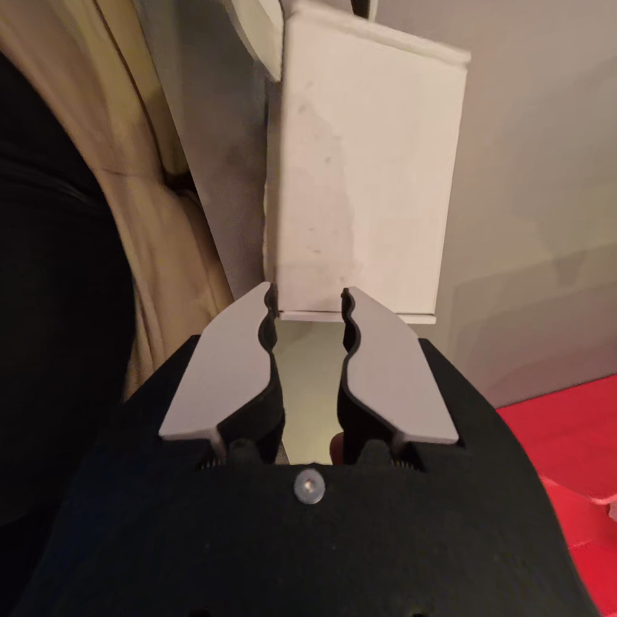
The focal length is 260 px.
> Report the point-to-point distance between the spot at pixel (x=270, y=381) and the spot at pixel (x=139, y=415). (in cm) Answer in JSON.
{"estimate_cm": 3.4}
> Which of the two, the spot at pixel (x=326, y=31) or the spot at pixel (x=147, y=296), is further from the camera? Answer in JSON.
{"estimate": "spot at pixel (x=147, y=296)"}
> What depth would a depth sensor at the camera report for the spot at pixel (x=516, y=28) in cm? Answer in JSON.
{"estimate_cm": 19.6}
> How much further away from here is the spot at pixel (x=101, y=114) than the spot at pixel (x=270, y=381) in cm? Answer in JSON.
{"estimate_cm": 11.1}
